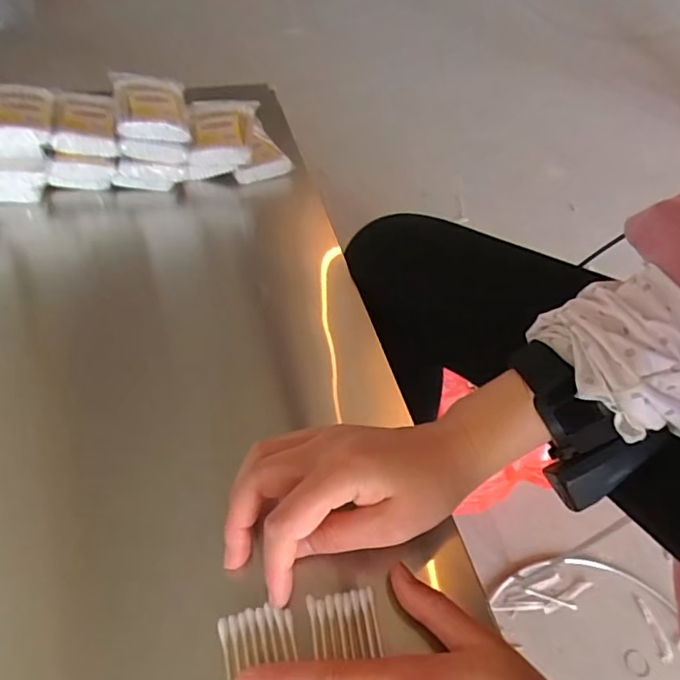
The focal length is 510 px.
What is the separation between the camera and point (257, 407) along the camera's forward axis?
23.59 inches

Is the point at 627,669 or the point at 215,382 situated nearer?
the point at 215,382

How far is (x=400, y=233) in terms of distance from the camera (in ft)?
1.445

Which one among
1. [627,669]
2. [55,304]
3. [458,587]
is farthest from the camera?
[627,669]

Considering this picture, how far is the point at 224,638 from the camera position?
0.254 meters

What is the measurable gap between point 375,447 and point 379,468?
1.3cm

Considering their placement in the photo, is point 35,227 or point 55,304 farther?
point 55,304

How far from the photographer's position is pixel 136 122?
16.73 inches

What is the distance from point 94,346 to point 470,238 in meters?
0.398

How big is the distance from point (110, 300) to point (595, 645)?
73.8 centimetres

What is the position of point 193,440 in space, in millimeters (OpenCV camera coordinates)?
(-172, 118, 599)

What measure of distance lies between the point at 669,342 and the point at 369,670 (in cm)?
22.3

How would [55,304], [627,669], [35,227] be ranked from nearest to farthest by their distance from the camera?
[35,227]
[55,304]
[627,669]

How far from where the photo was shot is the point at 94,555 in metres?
0.563

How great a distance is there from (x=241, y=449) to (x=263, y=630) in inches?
14.09

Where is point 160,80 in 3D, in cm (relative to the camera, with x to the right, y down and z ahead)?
(-16.4, -23.7, 46.6)

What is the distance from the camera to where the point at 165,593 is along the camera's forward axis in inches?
22.37

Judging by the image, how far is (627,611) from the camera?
696 millimetres

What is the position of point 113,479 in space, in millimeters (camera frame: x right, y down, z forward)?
(-257, 159, 579)

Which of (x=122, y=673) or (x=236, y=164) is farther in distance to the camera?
(x=122, y=673)

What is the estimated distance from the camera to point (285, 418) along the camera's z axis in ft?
2.001

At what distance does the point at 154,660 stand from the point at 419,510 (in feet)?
1.436

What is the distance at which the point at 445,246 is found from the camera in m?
0.434
